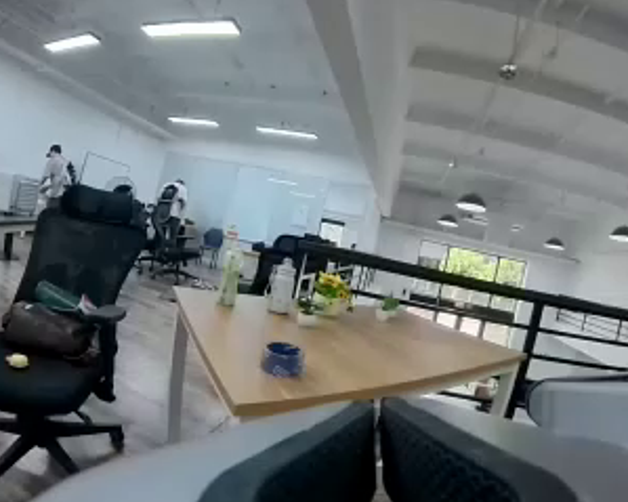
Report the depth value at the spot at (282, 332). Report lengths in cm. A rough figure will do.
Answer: around 91 centimeters
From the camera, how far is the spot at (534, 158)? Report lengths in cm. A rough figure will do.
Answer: around 465 centimeters
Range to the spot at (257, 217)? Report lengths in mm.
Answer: around 5900 millimeters
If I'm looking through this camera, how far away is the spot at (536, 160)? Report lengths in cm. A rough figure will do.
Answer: around 467 centimeters
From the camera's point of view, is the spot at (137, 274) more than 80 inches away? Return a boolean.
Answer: true
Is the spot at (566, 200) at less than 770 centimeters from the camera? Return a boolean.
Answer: true
